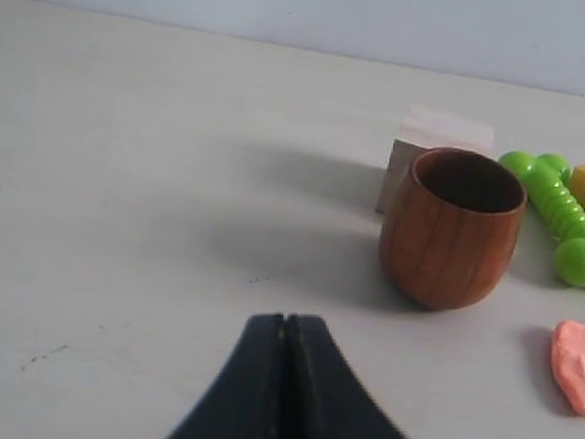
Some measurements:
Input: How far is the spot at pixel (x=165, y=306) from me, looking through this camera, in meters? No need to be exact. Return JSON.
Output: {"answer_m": 0.35}
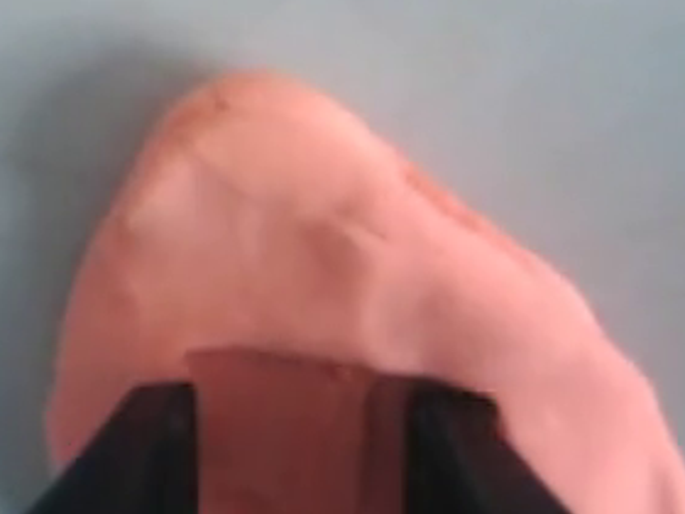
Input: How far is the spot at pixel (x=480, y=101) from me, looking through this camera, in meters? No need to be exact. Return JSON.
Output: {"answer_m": 0.13}
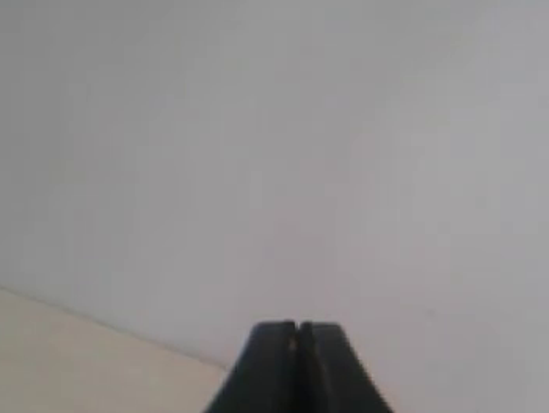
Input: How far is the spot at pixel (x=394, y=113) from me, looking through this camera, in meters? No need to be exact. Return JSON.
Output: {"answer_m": 0.62}
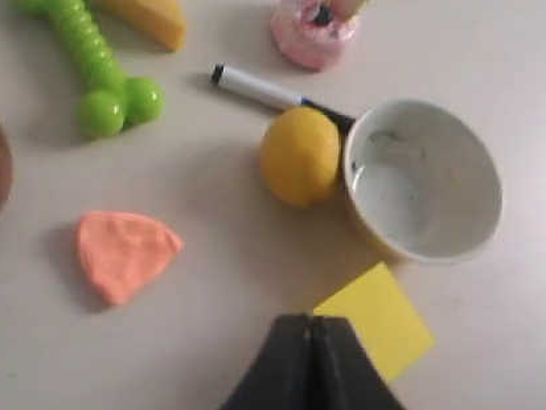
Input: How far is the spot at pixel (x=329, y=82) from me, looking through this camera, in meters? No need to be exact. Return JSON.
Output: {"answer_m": 0.53}
